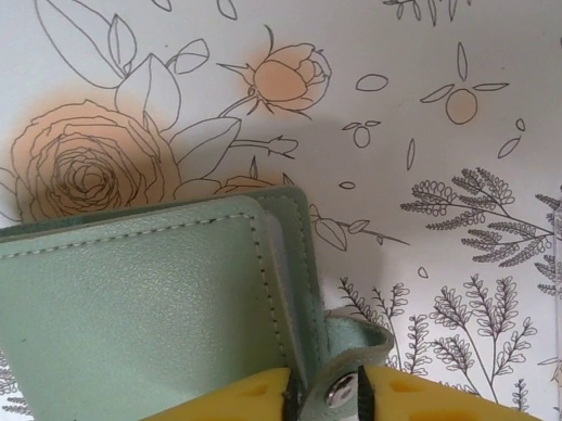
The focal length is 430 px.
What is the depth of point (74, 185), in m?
0.107
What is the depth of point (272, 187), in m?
0.114
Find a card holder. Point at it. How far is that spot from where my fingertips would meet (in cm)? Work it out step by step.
Where the fingertips would meet: at (328, 385), depth ~ 9.3 cm
Card holder: at (126, 314), depth ~ 8.9 cm
Ahead = object depth - fingertip depth = 8.9 - 9.3 = -0.4 cm
Right of the fingertips ~ -4.3 cm
Down from the fingertips ~ -1.7 cm
Distance = sqrt(ahead**2 + right**2 + down**2) = sqrt((-0.4)**2 + (-4.3)**2 + (-1.7)**2) = 4.6 cm
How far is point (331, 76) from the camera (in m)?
0.108
